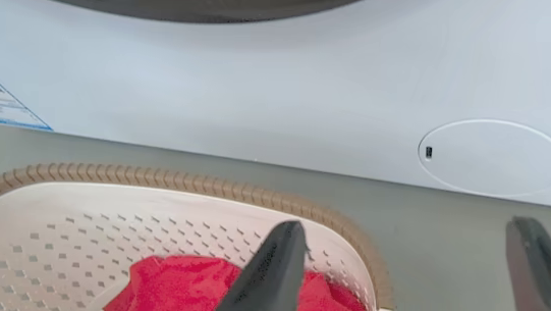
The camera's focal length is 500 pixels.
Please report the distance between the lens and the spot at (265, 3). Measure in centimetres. 24.6 centimetres
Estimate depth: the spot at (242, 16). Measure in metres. 0.264 metres
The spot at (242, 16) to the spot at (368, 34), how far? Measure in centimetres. 6.7 centimetres
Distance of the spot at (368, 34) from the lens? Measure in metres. 0.273 metres
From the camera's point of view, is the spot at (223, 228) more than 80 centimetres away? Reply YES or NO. NO
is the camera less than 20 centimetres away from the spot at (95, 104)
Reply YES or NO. NO
